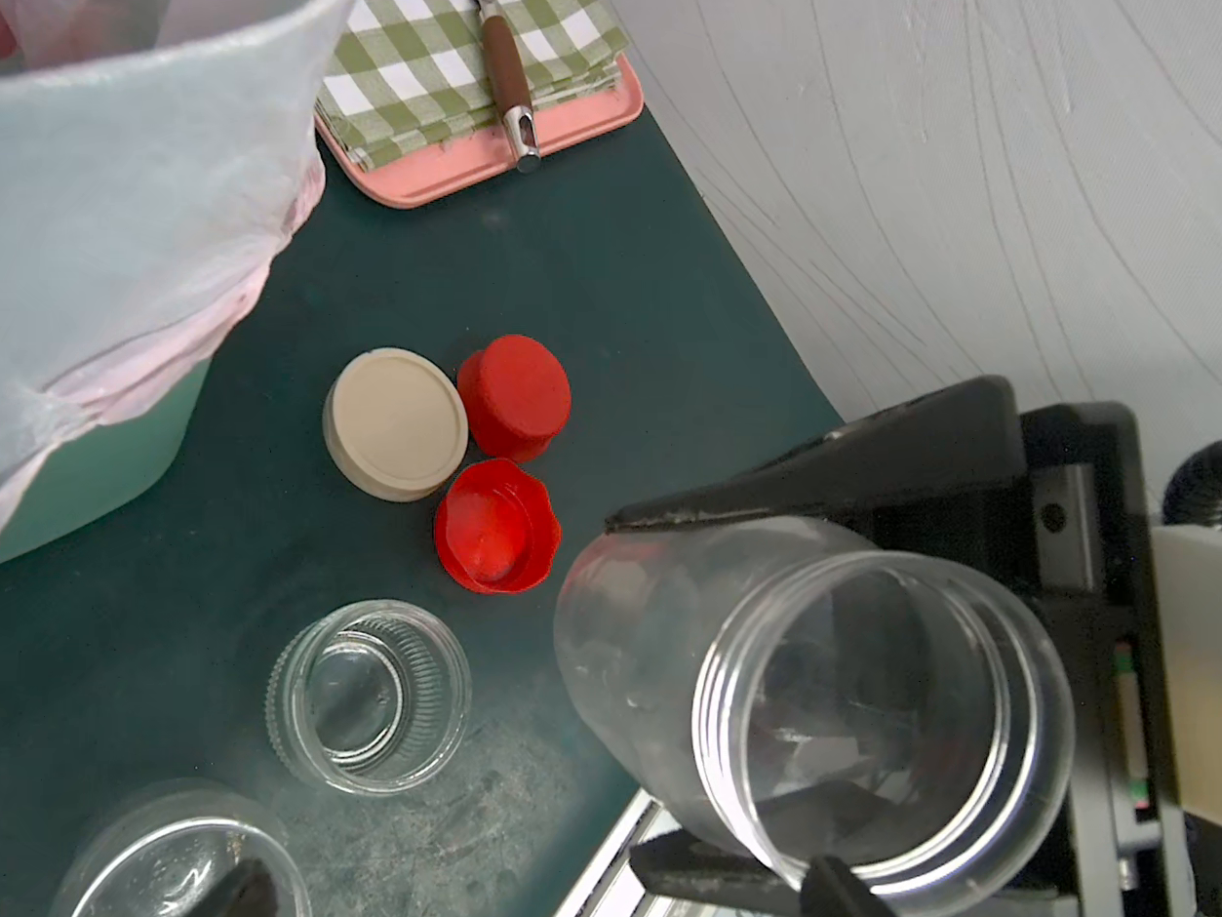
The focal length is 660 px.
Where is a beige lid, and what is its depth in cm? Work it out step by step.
Pixel: (398, 423)
Edge pixels: (344, 476), (444, 376)
Apparent size = sqrt((444 - 344)^2 + (476 - 376)^2) = 141 px
Real size: about 8.0 cm
Distance = focal length * real size / apparent size = 660 * 8.0 / 141 = 37.4 cm
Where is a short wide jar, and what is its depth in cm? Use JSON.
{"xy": [369, 692], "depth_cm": 33.5}
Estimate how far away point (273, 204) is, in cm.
14.2
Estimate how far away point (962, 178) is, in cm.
50.9
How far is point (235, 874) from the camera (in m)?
0.087
